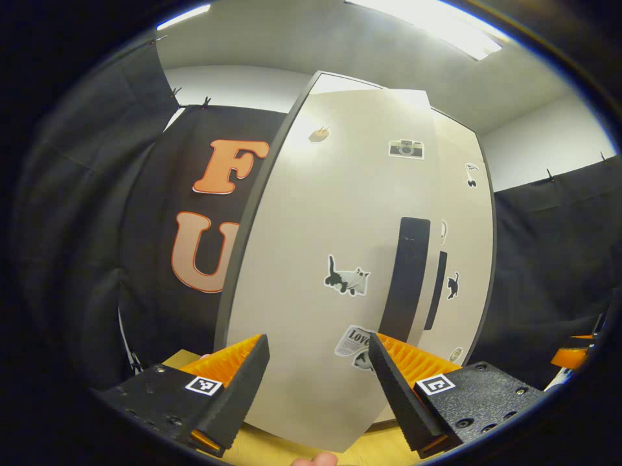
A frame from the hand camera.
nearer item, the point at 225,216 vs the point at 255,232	The point at 255,232.
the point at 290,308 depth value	26.1 centimeters.
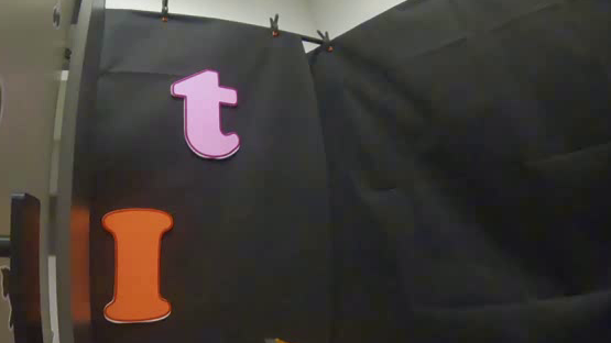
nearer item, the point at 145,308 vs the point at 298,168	The point at 145,308.
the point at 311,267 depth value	96.4 centimeters.
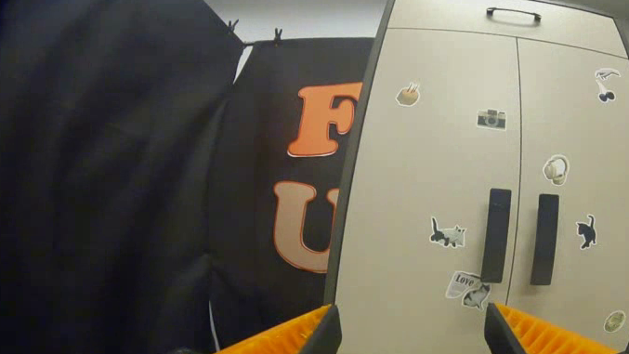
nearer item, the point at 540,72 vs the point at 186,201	The point at 540,72.
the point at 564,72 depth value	34.6 centimeters.
